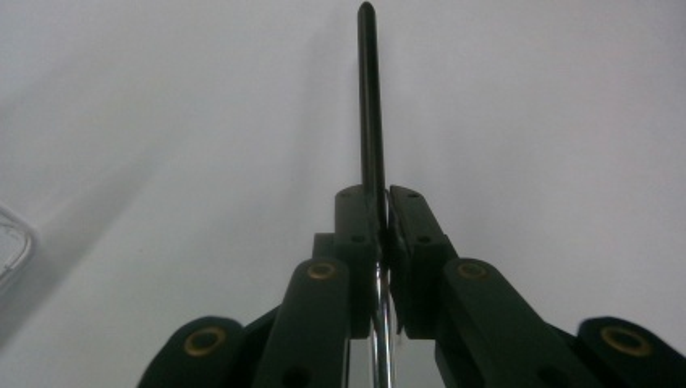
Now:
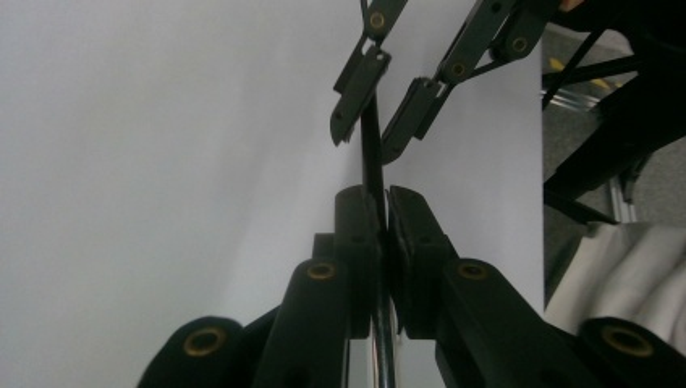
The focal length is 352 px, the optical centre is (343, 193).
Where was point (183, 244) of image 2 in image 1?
[471, 197]
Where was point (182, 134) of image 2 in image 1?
[482, 76]
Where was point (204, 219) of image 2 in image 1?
[495, 176]
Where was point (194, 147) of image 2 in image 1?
[494, 95]
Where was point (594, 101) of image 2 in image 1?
out of view
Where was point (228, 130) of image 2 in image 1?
[530, 86]
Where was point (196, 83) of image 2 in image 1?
[503, 24]
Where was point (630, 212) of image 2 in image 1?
out of view
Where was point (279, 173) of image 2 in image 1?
[578, 152]
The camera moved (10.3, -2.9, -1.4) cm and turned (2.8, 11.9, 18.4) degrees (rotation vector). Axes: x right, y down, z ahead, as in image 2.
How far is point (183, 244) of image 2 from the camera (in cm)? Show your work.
Match in image 1: (471, 197)
Lens distortion: small
With the camera's turn undone = (471, 197) rotated by (-2.8, -11.9, -18.4) degrees = (392, 186)
Disparity in x = 392 - 183 = 209 px
Pixels from centre = 392 - 343 = 49 px
Depth = (focal length · move right - pixels from centre · move ahead) / disparity = (352 · 10.3 - 49 · (-1.4)) / 209 = (3625.6 - (-68.6)) / 209 = 3694.2 / 209 = 17.7 cm
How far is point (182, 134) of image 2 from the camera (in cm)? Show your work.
Match in image 1: (482, 76)
Lens distortion: small
With the camera's turn undone = (482, 76) rotated by (-2.8, -11.9, -18.4) degrees = (365, 75)
Disparity in x = 365 - 182 = 183 px
Pixels from centre = 365 - 343 = 22 px
Depth = (focal length · move right - pixels from centre · move ahead) / disparity = (352 · 10.3 - 22 · (-1.4)) / 183 = (3625.6 - (-30.8)) / 183 = 3656.4 / 183 = 20.0 cm
